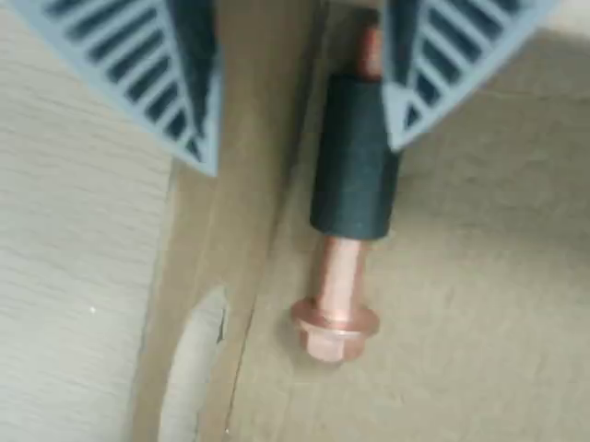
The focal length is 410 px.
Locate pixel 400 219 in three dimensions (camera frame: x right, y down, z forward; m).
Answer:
(0.036, -0.001, 0.157)

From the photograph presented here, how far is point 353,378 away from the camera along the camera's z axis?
16.1cm

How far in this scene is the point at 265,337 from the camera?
0.538 feet

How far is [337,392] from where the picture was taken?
161 millimetres

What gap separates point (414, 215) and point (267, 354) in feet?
0.256

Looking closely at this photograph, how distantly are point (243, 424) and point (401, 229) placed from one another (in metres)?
0.098

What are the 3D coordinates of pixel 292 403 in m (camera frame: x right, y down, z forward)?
(-0.005, 0.071, 0.162)

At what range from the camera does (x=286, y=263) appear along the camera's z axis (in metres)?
0.163

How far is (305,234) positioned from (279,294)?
26 mm

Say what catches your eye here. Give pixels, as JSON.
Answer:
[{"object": "cardboard box", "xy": [235, 230]}, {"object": "black sleeve", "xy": [353, 156]}, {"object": "copper bolt", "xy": [335, 325]}]

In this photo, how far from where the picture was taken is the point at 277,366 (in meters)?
0.163

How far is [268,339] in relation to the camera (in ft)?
0.537

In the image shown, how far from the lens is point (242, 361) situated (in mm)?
165

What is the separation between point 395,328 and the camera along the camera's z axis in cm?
15.9
